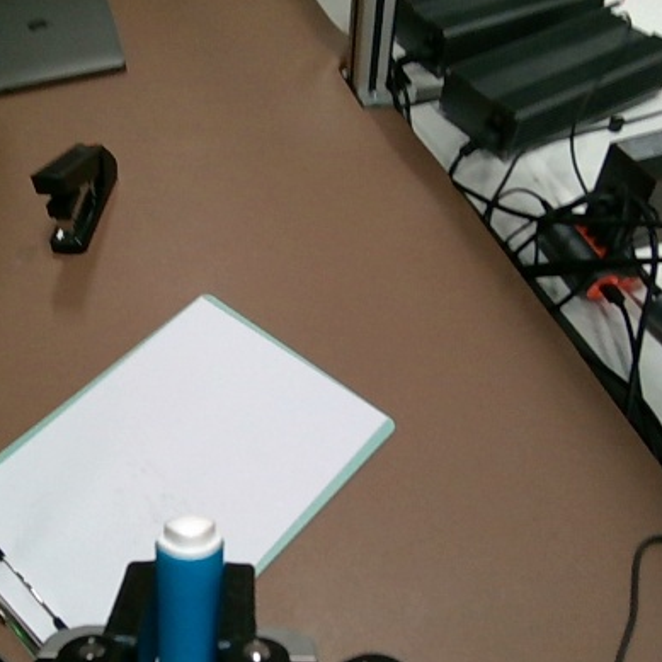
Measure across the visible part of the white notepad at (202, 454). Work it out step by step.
Physical size ≈ 29.7 cm
Endpoints: (11, 605), (313, 367)
Size in pixels = √((313 - 11)² + (605 - 367)²) = 385 px
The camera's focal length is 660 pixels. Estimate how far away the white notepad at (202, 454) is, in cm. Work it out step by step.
Distance from the camera = focal length × physical size / size in pixels = 660 × 29.7 / 385 = 50.9 cm
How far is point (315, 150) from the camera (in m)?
0.752
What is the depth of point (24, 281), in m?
0.656
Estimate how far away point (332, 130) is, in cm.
77.4
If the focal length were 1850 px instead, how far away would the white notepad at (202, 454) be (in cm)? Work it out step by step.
Distance from the camera = focal length × physical size / size in pixels = 1850 × 29.7 / 385 = 142.7 cm
